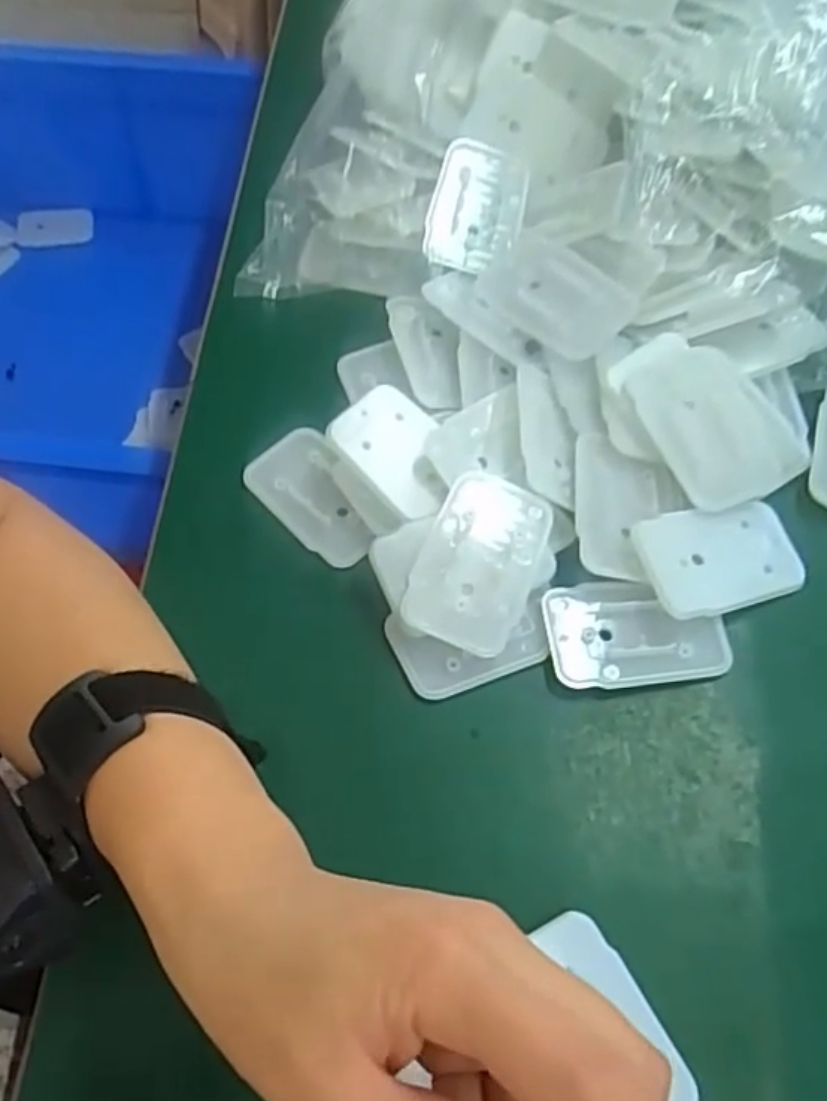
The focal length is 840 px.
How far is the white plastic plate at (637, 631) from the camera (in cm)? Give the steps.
Endpoints: (548, 644), (724, 624)
Actual span ≈ 6.9 cm
Span in pixels = √((724 - 548)² + (644 - 624)²) = 177 px
Depth = focal length · actual span / span in pixels = 840 · 6.9 / 177 = 32.7 cm
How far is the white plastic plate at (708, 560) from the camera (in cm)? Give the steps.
Endpoints: (647, 579), (788, 536)
Actual span ≈ 5.9 cm
Span in pixels = √((788 - 647)² + (579 - 536)²) = 147 px
Depth = focal length · actual span / span in pixels = 840 · 5.9 / 147 = 33.7 cm
